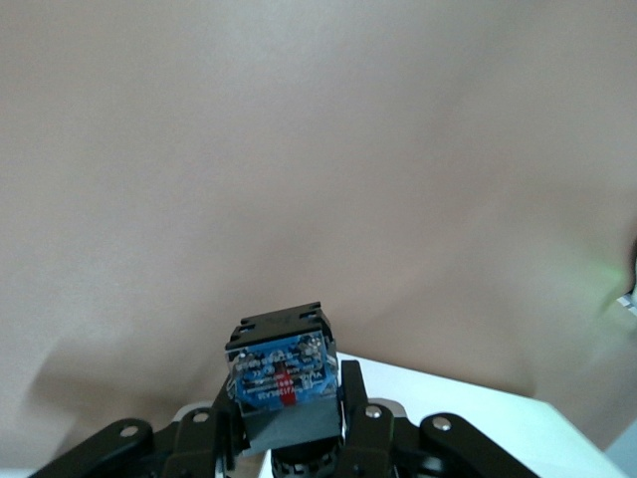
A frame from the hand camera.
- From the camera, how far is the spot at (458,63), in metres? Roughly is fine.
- about 0.43 metres
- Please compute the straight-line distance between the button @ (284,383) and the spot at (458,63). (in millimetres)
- about 423 millimetres
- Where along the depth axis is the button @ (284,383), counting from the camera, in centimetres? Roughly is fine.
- about 13 centimetres
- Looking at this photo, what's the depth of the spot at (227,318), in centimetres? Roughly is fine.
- about 48 centimetres
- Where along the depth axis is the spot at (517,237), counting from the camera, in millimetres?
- about 502 millimetres
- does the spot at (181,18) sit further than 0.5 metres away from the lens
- nope
